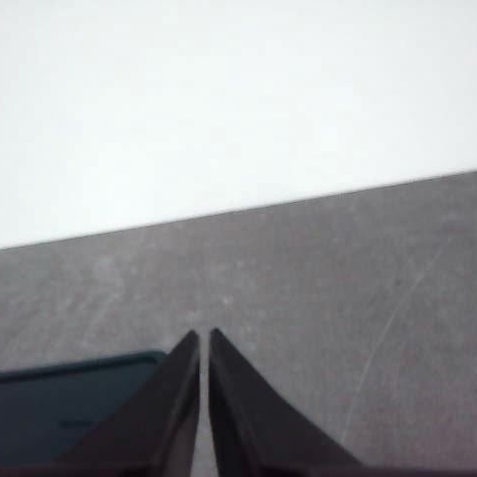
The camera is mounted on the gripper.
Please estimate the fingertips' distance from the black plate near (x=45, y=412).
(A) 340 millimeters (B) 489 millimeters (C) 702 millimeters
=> A
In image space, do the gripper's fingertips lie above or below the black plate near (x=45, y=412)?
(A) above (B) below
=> A
